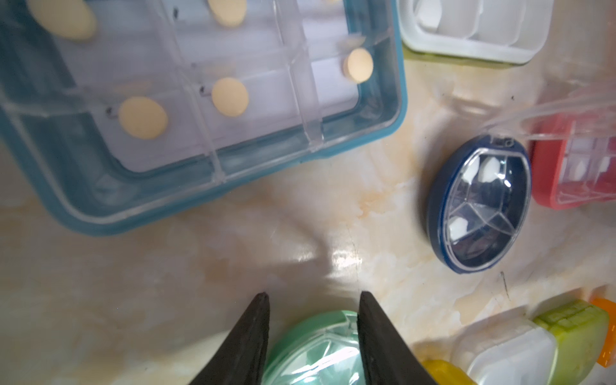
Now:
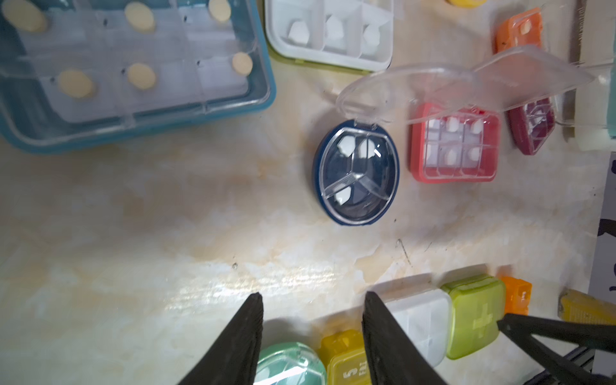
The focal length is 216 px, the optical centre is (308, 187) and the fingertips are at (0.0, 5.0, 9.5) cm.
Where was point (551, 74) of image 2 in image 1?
out of view
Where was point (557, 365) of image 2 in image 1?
out of view
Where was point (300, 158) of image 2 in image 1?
[409, 186]
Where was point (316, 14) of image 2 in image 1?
out of view
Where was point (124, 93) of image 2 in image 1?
[206, 124]
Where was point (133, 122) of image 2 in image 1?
[225, 173]
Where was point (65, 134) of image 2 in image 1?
[136, 201]
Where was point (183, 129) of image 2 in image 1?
[283, 169]
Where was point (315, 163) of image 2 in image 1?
[435, 195]
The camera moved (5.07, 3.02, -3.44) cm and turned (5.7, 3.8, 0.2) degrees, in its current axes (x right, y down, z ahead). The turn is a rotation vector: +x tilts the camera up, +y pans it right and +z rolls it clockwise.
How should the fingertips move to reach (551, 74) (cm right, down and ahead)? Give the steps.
Same point in image 1: out of view, so can't triangulate
Depth by eye ~ 15.8 cm
Right of the camera ~ 17.9 cm
Down from the camera ~ -7.8 cm
From the fingertips = (right, down, depth) - fingertips = (17.9, -7.8, 15.8) - (0.0, 5.0, 9.5) = (17.9, -12.8, 6.3) cm
Between the fingers? no
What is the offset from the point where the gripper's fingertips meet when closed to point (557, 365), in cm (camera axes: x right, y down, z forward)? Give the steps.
Same point in image 1: out of view, so can't triangulate
Depth by eye ~ 13.5 cm
Right of the camera ~ 15.6 cm
Down from the camera ~ 10.5 cm
From the fingertips = (right, down, depth) - fingertips = (15.6, 10.5, 13.5) - (0.0, 5.0, 9.5) = (15.6, 5.5, 4.0) cm
Between the fingers? no
